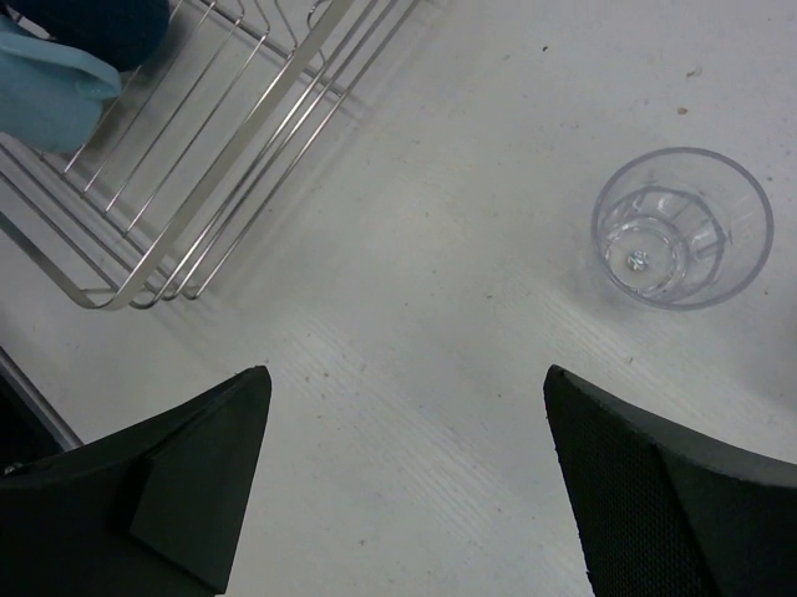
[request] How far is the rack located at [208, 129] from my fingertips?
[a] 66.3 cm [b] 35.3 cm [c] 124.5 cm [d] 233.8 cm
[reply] b
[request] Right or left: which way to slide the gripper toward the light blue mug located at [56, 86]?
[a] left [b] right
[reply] a
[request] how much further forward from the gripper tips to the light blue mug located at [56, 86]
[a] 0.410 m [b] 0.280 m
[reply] b
